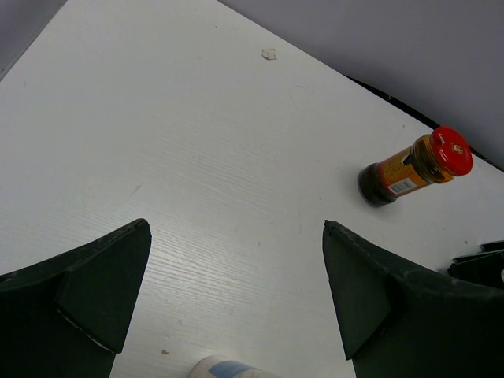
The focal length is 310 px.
Ignoring sideways offset, the red-lidded jar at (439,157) is ahead of the fingertips along the gripper's pointing direction by 0.179 m.
Aligning the TCP with the red-lidded jar requires a shift to the right.
